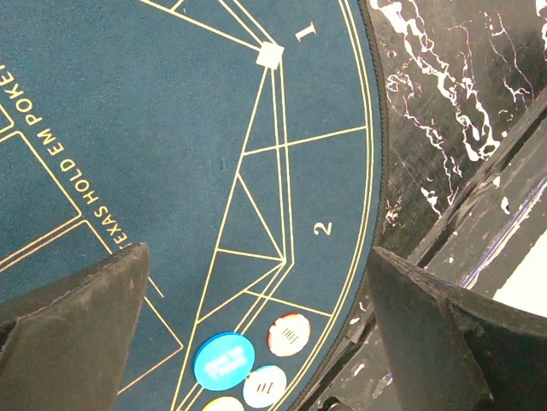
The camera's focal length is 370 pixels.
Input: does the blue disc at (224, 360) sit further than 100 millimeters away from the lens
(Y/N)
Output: Y
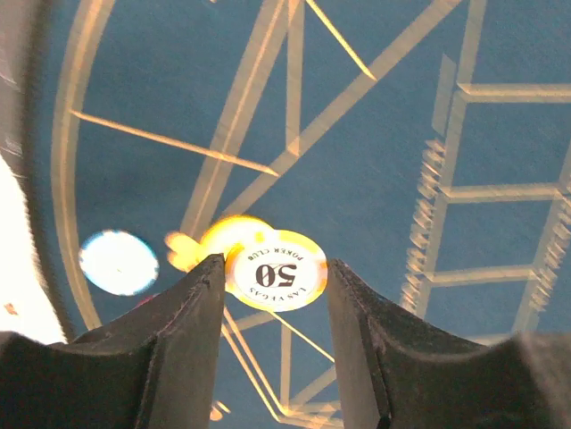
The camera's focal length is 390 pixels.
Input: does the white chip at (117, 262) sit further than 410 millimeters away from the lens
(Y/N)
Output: N
